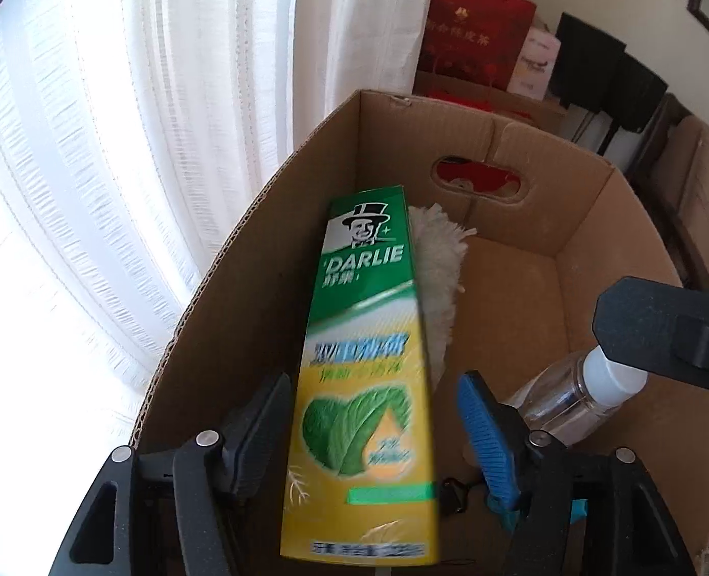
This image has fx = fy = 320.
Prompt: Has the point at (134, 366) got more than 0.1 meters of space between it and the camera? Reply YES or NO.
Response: YES

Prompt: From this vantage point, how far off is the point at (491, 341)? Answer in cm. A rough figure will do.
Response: Maybe 25 centimeters.

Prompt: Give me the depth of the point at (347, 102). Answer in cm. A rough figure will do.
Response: Approximately 21 centimeters.

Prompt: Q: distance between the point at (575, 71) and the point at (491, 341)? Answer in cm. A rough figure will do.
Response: Around 69 centimeters, point to point.

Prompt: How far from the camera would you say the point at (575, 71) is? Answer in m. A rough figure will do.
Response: 0.45 meters.

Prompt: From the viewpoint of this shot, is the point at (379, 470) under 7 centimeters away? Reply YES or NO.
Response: NO

